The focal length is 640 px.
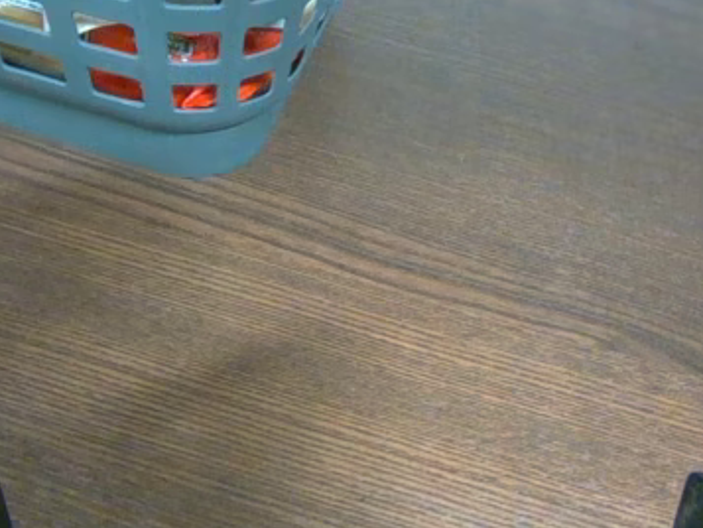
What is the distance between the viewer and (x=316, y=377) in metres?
0.235

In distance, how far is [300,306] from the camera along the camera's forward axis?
0.254m

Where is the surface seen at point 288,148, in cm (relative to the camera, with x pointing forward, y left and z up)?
(31.0, 3.1, 5.6)

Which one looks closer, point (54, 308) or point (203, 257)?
point (54, 308)

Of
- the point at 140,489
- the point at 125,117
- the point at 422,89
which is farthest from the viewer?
the point at 422,89

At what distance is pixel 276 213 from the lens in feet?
0.927

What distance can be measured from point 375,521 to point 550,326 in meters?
0.114

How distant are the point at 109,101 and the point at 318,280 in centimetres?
10.8

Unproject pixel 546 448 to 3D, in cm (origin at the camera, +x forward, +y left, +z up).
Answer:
(23.3, -7.1, -6.7)

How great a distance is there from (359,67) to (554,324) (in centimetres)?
18.2

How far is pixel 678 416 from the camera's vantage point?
0.823ft

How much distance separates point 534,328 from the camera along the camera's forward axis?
0.875 feet

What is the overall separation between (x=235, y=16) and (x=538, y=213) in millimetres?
173

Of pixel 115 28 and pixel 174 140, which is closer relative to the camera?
pixel 115 28

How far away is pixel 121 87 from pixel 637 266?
0.782ft

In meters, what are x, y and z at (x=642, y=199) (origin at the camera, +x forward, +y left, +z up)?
(0.331, -0.151, 0.033)

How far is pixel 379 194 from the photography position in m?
0.301

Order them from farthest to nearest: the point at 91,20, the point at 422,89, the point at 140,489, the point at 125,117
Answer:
the point at 422,89, the point at 125,117, the point at 91,20, the point at 140,489

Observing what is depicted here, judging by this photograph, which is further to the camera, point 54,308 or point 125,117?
point 125,117

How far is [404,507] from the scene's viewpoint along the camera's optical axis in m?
0.211

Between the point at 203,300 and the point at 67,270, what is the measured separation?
0.054m

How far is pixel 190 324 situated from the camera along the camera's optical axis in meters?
0.240

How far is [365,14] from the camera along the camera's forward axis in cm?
39.8
